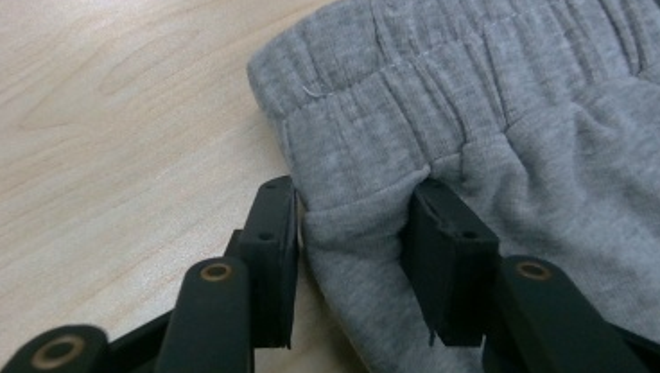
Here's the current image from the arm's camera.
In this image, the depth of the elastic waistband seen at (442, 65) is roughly 9.7 centimeters.
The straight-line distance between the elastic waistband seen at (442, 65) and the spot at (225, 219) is 7.3 centimeters.
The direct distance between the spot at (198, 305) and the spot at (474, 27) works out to 9.3 centimeters.
